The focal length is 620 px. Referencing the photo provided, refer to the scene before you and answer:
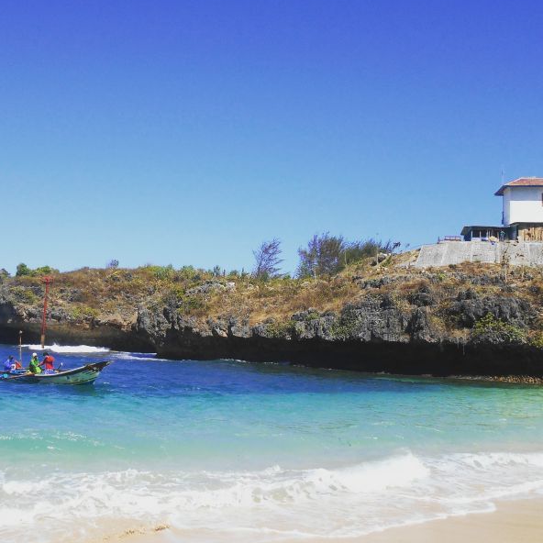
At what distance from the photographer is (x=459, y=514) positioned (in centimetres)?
1160

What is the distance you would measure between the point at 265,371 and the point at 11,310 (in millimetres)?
30675

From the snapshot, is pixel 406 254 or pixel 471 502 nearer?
pixel 471 502

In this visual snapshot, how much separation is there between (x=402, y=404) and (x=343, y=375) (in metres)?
10.5

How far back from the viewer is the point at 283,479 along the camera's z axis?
13198 mm

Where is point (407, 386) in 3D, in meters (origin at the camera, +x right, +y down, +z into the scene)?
(6.51, 5.50, 29.68)

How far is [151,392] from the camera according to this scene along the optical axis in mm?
26004

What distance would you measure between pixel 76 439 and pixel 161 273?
47.0 metres

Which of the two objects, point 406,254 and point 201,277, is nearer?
point 406,254

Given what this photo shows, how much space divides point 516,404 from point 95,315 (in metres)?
39.5

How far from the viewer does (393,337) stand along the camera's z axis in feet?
113

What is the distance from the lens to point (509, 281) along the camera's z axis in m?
36.4

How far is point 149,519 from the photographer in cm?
1077

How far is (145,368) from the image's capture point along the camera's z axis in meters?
37.2

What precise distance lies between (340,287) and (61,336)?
29.2 metres

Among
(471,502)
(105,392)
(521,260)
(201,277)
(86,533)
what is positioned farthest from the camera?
(201,277)

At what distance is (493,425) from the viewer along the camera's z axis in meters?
19.7

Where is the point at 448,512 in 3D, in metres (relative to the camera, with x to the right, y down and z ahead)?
(3.34, 4.53, 11.71)

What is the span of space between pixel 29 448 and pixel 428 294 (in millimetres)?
25197

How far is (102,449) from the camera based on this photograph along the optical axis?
14950 mm

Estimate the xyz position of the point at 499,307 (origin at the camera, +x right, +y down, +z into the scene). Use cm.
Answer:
(1203, 191, 3280)

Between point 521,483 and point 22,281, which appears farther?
point 22,281

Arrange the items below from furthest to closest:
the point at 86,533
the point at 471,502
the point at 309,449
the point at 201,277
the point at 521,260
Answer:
1. the point at 201,277
2. the point at 521,260
3. the point at 309,449
4. the point at 471,502
5. the point at 86,533
